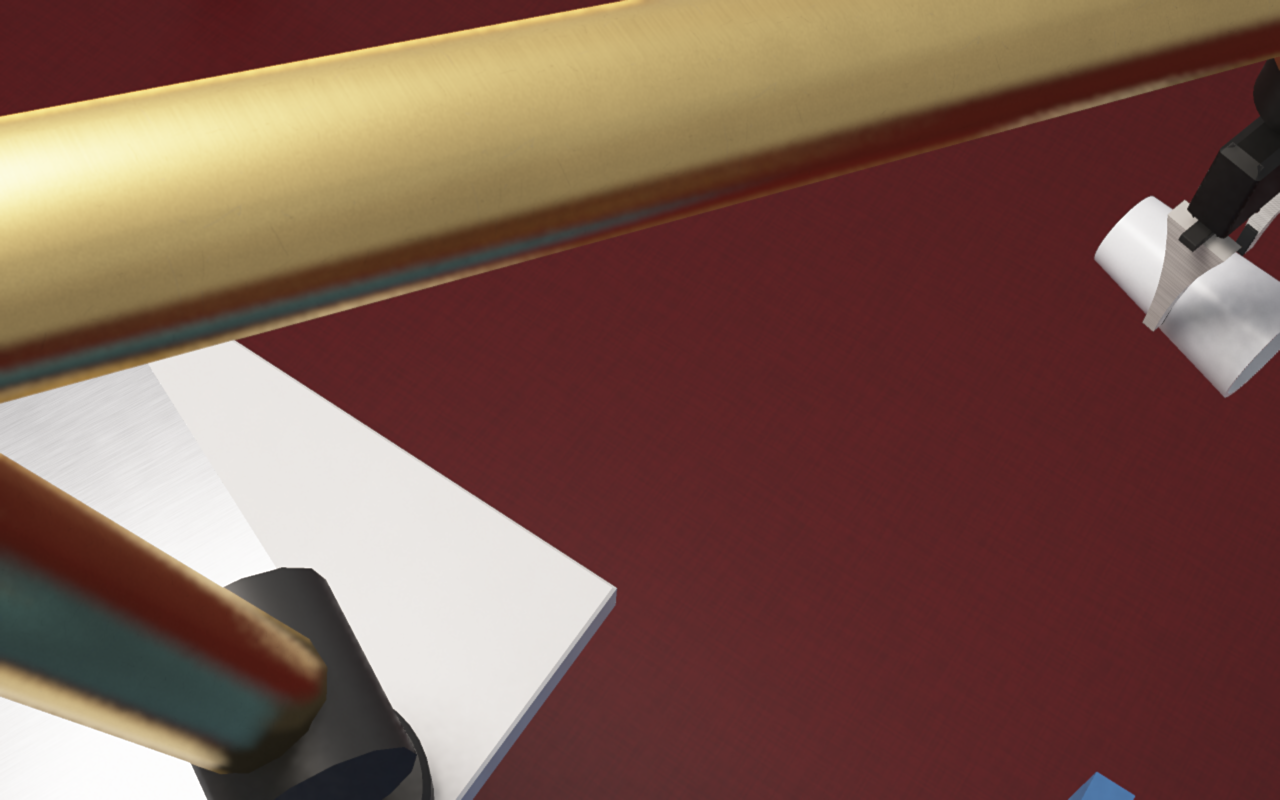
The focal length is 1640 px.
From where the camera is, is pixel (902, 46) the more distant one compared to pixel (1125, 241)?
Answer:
no
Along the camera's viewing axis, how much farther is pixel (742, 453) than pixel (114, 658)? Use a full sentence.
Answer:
The depth gap between pixel (114, 658) and the farther pixel (742, 453) is 137 cm.
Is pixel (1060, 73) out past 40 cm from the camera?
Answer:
yes
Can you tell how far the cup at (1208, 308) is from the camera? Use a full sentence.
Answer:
The range from the camera to the cup at (1208, 308) is 89 cm.
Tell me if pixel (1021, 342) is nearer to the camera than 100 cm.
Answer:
no
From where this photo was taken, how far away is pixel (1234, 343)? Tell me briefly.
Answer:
Measured from the camera, pixel (1234, 343) is 88 cm away.
